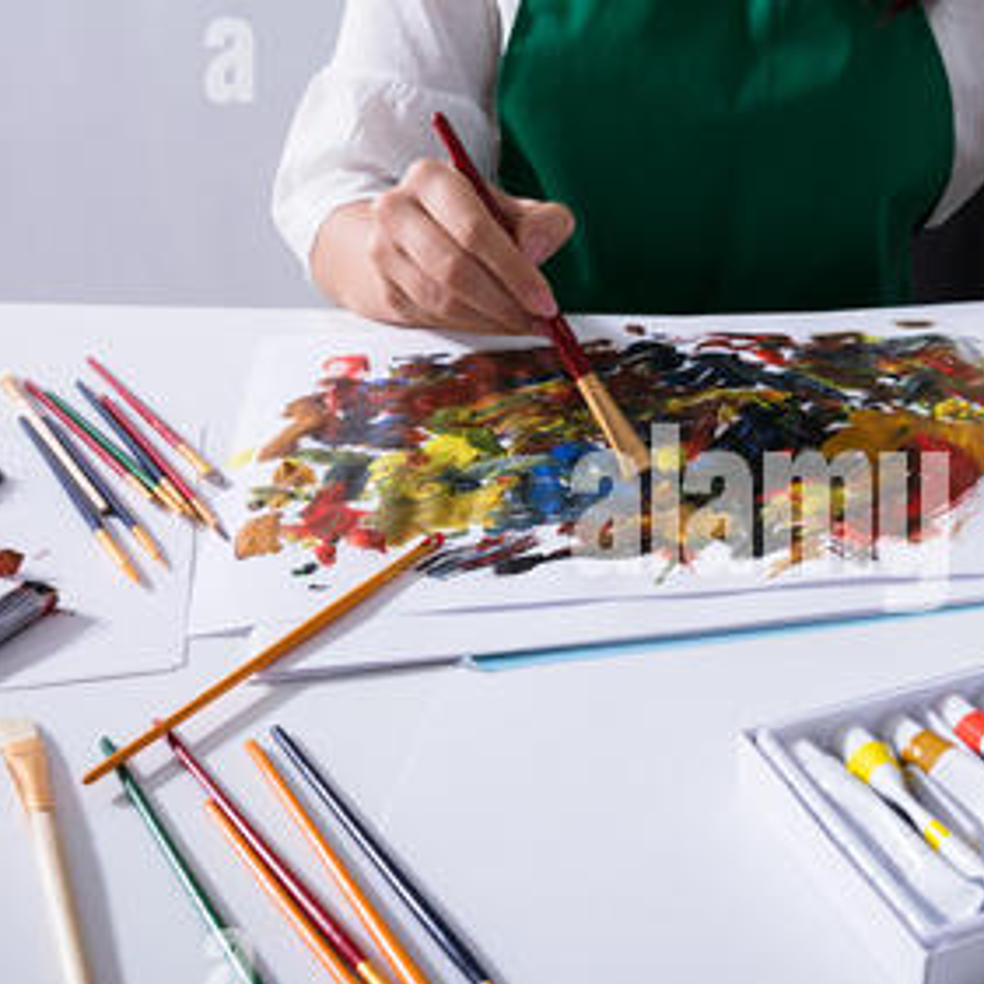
1. Which sits closer to the camera, the brush with red handle @ (558, 330) or the paintbrush with wooden handle @ (54, 873), in this frame? Reply in plain English.
Comparing how far the brush with red handle @ (558, 330) and the paintbrush with wooden handle @ (54, 873) are from the camera, the nearer is the paintbrush with wooden handle.
